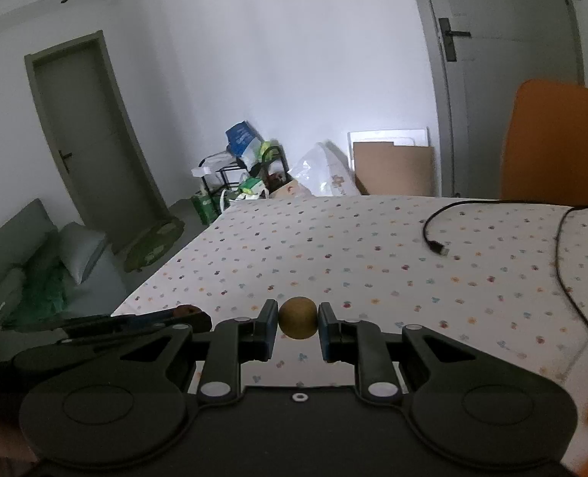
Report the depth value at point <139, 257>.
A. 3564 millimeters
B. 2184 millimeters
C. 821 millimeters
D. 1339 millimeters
B. 2184 millimeters
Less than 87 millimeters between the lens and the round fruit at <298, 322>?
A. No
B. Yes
A. No
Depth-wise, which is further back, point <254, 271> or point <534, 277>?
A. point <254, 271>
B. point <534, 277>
A. point <254, 271>
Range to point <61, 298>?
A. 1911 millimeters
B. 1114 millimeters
B. 1114 millimeters
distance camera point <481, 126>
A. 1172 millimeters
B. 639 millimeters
A. 1172 millimeters
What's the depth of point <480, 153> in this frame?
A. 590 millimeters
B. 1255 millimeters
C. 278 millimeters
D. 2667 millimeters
B. 1255 millimeters
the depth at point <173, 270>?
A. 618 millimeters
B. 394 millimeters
B. 394 millimeters
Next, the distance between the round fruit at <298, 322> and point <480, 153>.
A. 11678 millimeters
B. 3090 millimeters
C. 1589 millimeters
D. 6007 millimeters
C. 1589 millimeters
